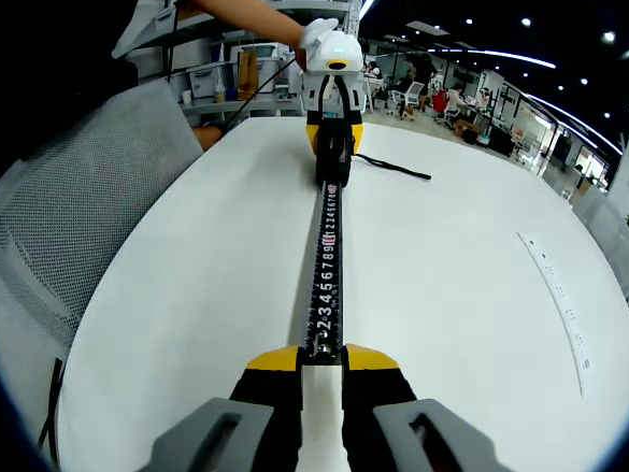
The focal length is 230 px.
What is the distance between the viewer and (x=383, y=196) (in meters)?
0.305

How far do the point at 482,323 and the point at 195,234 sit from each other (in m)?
0.314

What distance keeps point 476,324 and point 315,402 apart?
161mm

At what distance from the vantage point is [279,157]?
1.236 feet

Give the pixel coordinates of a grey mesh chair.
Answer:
(74,220)

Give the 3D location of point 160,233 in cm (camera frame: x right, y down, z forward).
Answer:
(-18.5, -0.3, 23.0)

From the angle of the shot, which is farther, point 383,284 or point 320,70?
point 320,70

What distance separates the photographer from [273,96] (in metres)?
1.038

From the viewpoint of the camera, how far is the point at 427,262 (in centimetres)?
21.8

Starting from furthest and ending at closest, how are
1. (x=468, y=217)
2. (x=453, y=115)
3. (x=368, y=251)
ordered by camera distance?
(x=453, y=115), (x=468, y=217), (x=368, y=251)

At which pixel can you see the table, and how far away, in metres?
(440,297), 0.187 metres

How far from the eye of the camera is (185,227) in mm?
239

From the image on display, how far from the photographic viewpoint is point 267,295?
0.185m

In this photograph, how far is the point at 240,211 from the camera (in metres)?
0.264

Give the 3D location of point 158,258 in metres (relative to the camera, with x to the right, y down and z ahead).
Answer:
(-0.168, 0.023, 0.203)

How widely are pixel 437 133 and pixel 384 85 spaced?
1.627m

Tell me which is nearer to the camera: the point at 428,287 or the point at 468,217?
the point at 428,287

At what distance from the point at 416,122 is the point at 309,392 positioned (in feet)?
15.353

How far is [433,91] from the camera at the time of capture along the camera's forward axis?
3.989 metres
